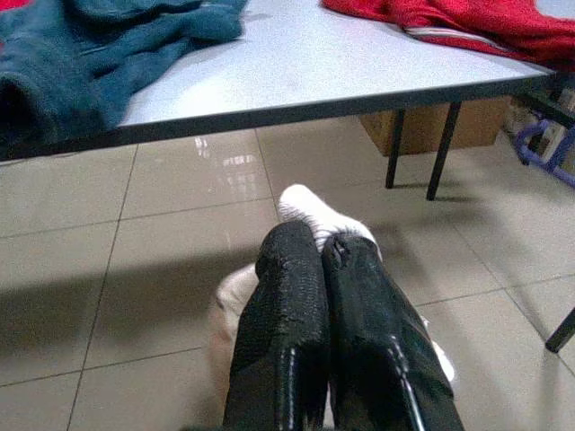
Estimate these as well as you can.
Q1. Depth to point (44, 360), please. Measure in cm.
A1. 89.0

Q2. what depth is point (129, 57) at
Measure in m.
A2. 0.350

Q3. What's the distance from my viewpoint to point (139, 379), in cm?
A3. 84.5

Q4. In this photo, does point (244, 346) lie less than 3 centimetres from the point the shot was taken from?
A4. no

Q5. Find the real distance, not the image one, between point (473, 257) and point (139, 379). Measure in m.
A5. 0.967

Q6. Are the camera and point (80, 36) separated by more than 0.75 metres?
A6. no

